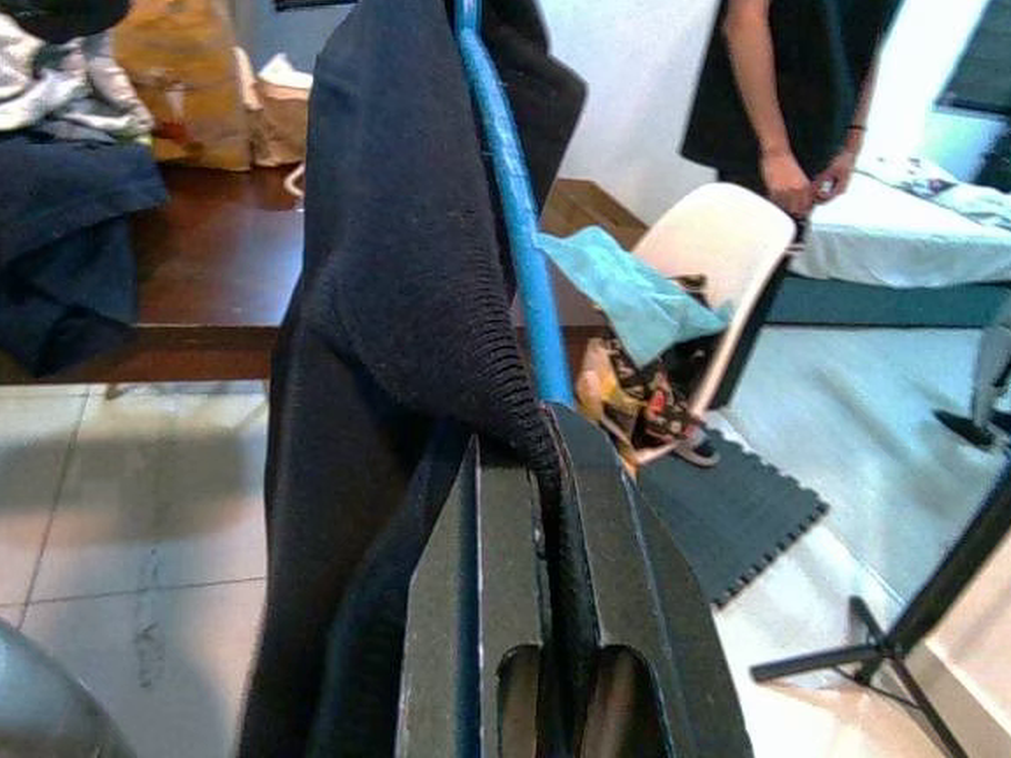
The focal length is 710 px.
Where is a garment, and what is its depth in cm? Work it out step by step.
Position in the image: (30, 204)
Edge pixels: (15, 134), (106, 347)
Apparent size = √((106 - 15)² + (347 - 134)²) = 232 px
Physical size ≈ 19.9 cm
Distance = focal length · physical size / apparent size = 710 · 19.9 / 232 = 60.9 cm
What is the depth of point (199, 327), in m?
0.65
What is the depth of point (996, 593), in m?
1.07
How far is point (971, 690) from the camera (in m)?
1.09
